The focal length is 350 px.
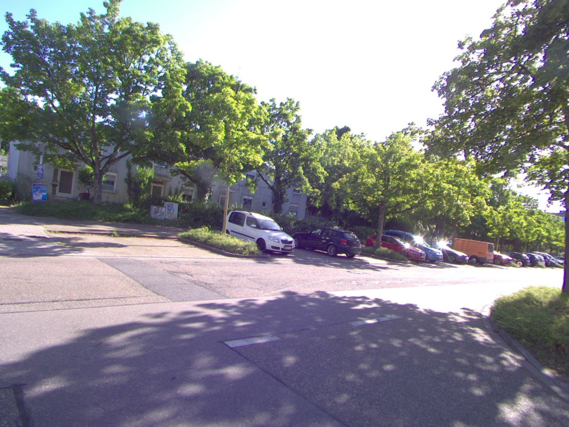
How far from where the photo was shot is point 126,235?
46.8ft

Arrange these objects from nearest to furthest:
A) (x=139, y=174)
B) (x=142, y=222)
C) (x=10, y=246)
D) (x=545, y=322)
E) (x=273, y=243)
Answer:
(x=545, y=322), (x=10, y=246), (x=273, y=243), (x=142, y=222), (x=139, y=174)

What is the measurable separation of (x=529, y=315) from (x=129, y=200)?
29113 millimetres

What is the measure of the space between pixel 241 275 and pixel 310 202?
136ft

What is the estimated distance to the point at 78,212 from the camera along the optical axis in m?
17.7

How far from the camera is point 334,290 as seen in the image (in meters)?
8.47

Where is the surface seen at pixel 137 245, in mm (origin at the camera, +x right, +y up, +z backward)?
(-5141, -1089, -12334)

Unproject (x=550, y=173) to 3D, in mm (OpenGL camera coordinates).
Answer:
(8180, 1187, -10651)

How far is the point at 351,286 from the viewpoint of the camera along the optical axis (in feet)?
31.0

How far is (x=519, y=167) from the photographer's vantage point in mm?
10029

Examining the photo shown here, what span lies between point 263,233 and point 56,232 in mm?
7594

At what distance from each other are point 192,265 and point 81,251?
3.12m

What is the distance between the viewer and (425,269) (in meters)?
18.8

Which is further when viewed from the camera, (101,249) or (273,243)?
(273,243)

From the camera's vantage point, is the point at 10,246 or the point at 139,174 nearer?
the point at 10,246

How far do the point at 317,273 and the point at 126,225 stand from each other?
11.6 m

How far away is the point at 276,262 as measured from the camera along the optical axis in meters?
13.2

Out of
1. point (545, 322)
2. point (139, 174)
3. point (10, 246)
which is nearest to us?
point (545, 322)

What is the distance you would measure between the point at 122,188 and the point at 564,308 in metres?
29.3

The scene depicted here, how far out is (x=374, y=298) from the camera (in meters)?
8.08

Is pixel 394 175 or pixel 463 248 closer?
pixel 394 175

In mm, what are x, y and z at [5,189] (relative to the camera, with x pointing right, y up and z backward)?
(-17937, 1498, -23007)

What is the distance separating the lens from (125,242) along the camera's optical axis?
12715 millimetres
